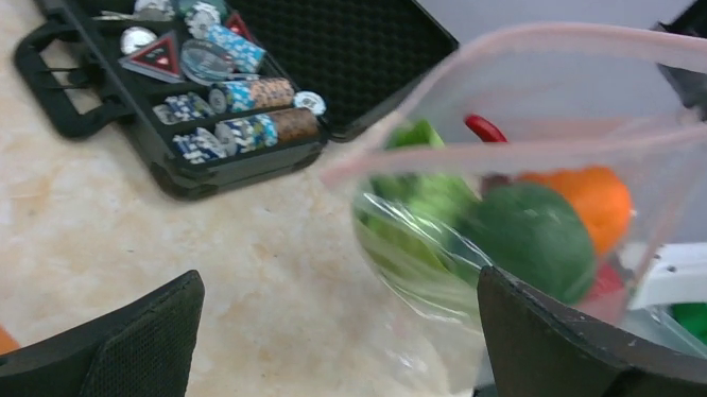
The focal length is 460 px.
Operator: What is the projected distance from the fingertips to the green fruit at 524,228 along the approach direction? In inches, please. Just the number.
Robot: 2.4
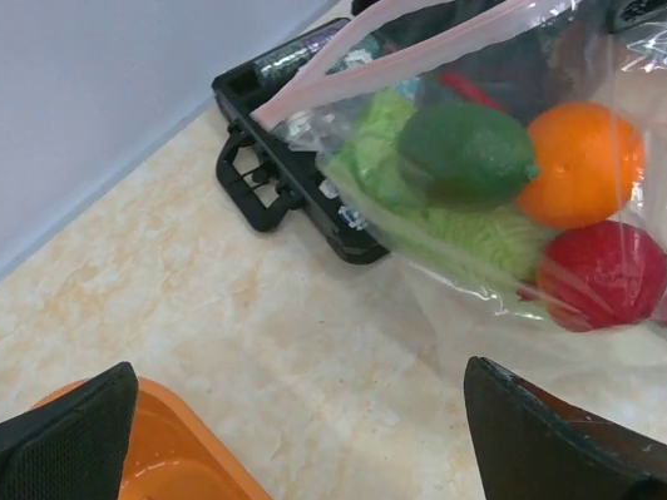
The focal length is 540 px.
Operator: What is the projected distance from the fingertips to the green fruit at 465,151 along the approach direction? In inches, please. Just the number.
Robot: 7.5
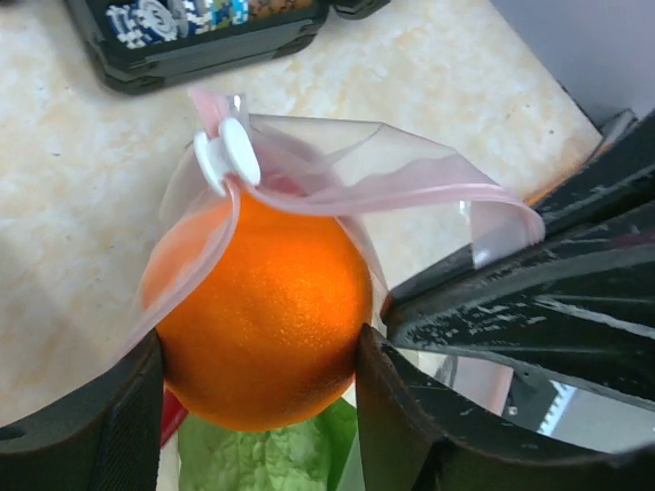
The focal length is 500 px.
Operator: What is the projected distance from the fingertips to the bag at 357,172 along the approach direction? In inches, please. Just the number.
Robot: 0.9
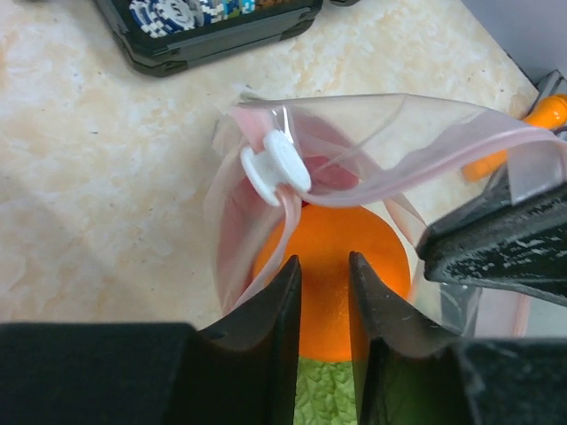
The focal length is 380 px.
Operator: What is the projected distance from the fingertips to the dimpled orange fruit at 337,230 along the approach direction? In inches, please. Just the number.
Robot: 0.2
